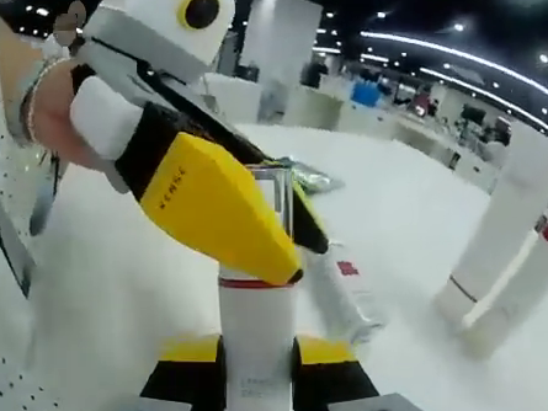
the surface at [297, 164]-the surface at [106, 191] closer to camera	The surface at [106, 191].
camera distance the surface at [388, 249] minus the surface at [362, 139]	-538 mm.
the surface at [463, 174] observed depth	1849 mm.
